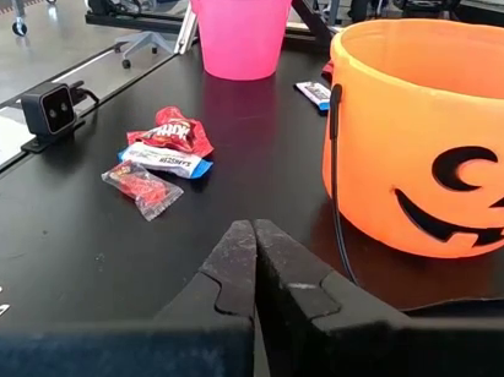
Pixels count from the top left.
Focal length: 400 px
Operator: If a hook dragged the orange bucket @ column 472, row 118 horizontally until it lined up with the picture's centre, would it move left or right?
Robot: Left
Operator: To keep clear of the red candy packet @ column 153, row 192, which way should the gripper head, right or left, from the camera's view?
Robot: Right
